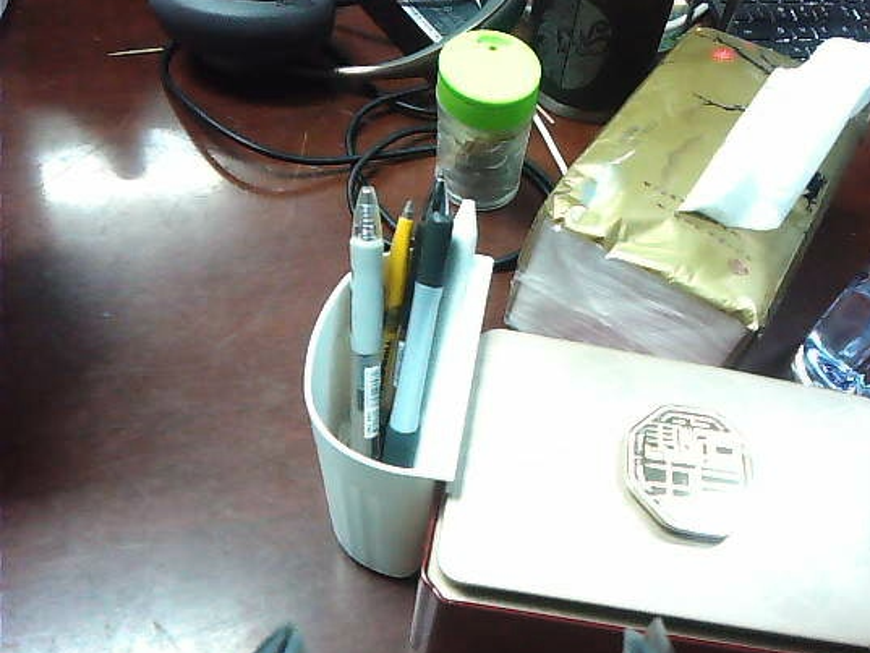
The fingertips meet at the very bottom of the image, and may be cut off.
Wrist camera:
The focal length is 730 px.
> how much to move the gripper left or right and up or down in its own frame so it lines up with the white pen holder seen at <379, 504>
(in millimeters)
41 millimeters left, 81 millimeters down
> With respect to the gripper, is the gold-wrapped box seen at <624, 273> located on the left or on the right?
right
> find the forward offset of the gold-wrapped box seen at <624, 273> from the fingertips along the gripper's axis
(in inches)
8.5 inches
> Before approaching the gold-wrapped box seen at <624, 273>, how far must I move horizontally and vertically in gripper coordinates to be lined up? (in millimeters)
44 millimeters right, 46 millimeters down
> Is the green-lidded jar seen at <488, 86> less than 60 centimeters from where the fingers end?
yep
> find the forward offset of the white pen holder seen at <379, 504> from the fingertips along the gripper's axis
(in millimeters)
114 millimeters
